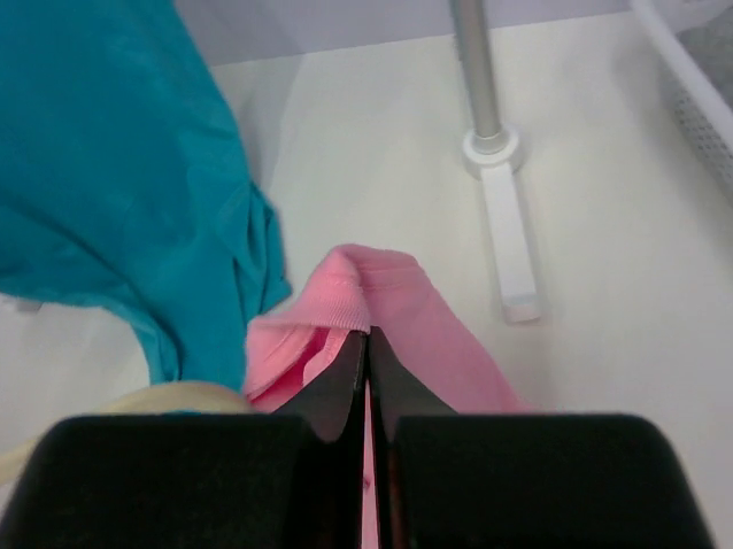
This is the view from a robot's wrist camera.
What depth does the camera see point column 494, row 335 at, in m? 0.381 meters
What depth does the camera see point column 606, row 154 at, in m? 0.421 meters
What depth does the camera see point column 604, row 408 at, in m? 0.332 meters
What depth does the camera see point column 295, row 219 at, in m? 0.508 meters
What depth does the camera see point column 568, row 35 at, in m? 0.499 meters
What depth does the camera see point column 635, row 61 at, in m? 0.456 meters
